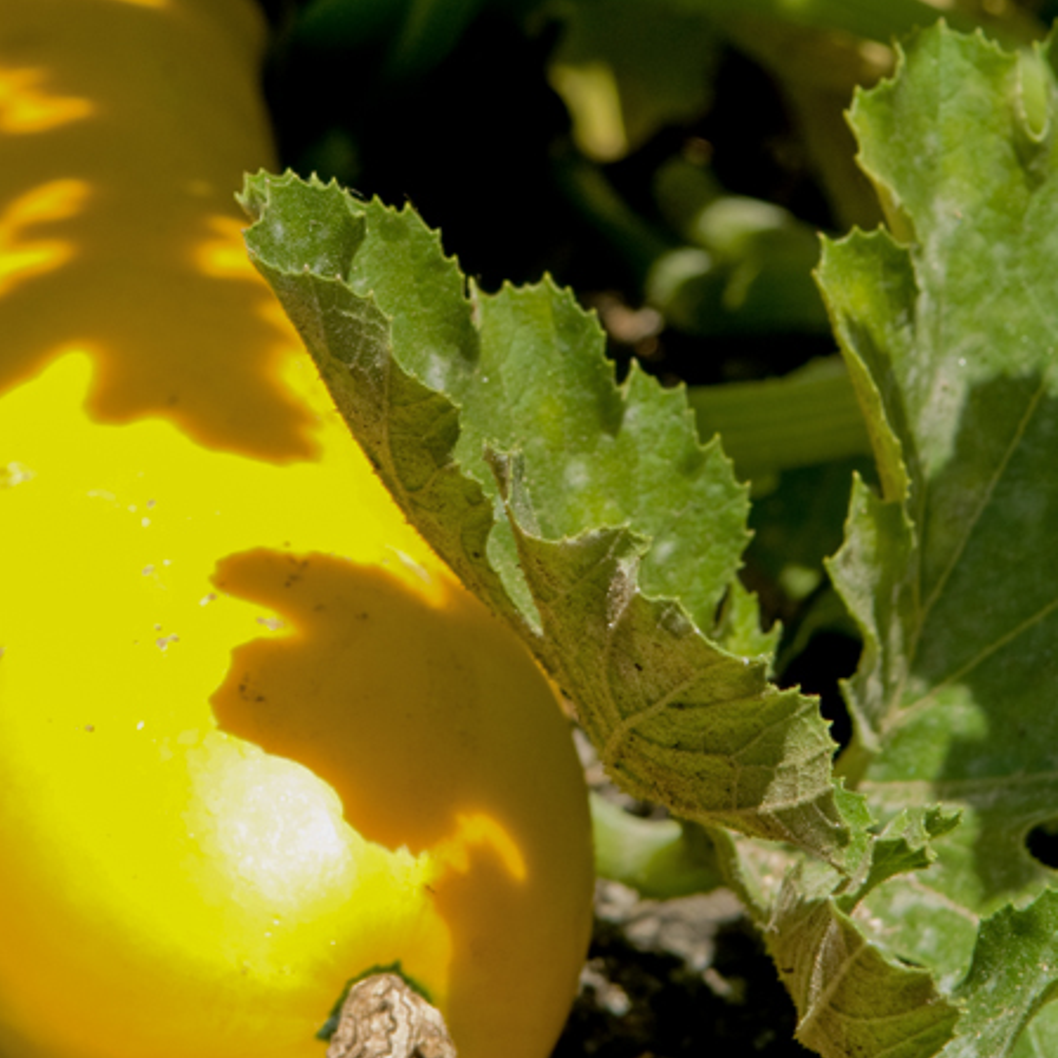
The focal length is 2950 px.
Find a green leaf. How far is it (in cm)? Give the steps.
Position in the image: (560, 506)
Edge pixels: (286, 175), (844, 860)
Size in the image = √((844 − 286)² + (860 − 175)²) = 884 px
Physical size ≈ 11.9 cm
Distance = focal length × physical size / size in the image = 2950 × 11.9 / 884 = 39.7 cm
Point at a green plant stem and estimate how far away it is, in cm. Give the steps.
Position in the image: (785, 419)
Edge pixels: (697, 423), (860, 416)
Size in the image = √((860 − 697)² + (423 − 416)²) = 163 px
Physical size ≈ 2.9 cm
Distance = focal length × physical size / size in the image = 2950 × 2.9 / 163 = 52.5 cm
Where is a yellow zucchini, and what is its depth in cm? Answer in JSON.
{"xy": [152, 612], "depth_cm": 42.1}
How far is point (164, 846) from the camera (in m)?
0.407
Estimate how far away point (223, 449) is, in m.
0.443
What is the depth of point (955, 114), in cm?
44.7
